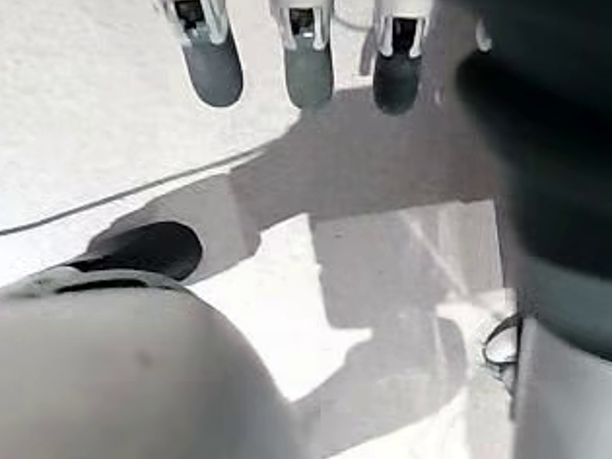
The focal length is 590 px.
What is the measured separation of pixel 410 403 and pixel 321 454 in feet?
0.42

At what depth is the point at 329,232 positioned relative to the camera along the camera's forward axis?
0.71 meters

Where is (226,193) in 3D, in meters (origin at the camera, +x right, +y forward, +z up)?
(-0.090, 0.691, 0.041)

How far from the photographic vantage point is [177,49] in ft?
2.26

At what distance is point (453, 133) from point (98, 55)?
0.42 metres

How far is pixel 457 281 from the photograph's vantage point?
2.444ft

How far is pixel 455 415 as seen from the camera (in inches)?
29.36

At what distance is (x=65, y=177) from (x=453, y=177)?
44.8cm

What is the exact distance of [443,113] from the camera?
0.74 m

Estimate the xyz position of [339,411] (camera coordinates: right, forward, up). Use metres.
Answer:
(0.041, 0.712, -0.223)

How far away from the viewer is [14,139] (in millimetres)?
642

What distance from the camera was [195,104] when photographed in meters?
0.69

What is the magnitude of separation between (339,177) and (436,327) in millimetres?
226

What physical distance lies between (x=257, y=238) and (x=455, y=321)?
0.28m

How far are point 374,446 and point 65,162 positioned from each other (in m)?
0.48

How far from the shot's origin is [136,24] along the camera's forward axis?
0.68 meters

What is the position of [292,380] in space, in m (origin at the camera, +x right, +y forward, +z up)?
(-0.015, 0.699, -0.180)

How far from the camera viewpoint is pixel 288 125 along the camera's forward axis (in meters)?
0.71
